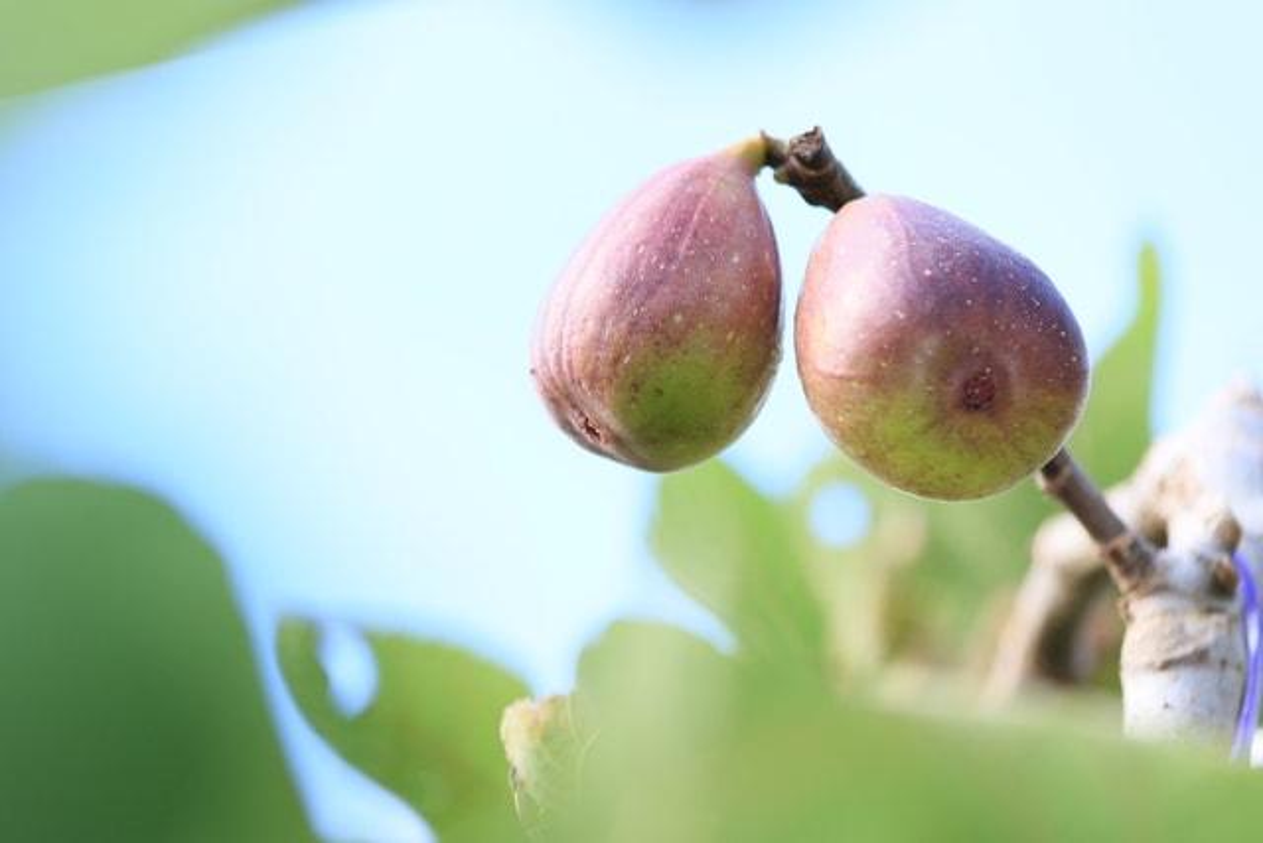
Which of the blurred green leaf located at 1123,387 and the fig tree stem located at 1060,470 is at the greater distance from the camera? the blurred green leaf
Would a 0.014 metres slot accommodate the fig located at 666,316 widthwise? no
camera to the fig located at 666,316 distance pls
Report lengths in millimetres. 400 millimetres
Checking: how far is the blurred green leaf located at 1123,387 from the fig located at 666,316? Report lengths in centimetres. 21.9 centimetres
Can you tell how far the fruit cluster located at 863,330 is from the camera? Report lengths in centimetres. 38.7 centimetres
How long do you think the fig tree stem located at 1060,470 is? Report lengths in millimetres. 93 millimetres
